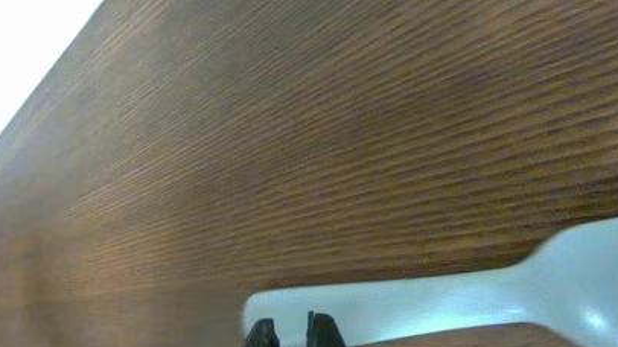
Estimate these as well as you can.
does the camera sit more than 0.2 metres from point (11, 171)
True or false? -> True.
